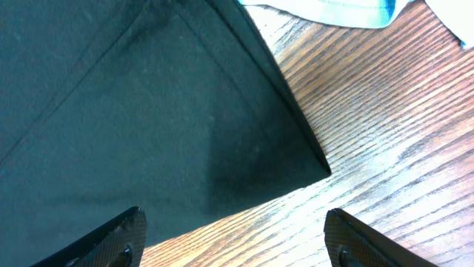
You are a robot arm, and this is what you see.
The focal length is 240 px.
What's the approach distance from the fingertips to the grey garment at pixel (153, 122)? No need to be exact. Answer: approximately 3 in
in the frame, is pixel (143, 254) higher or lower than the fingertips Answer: lower
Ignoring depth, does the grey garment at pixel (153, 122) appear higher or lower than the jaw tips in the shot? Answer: higher
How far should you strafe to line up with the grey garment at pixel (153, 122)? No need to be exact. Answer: left 2 in
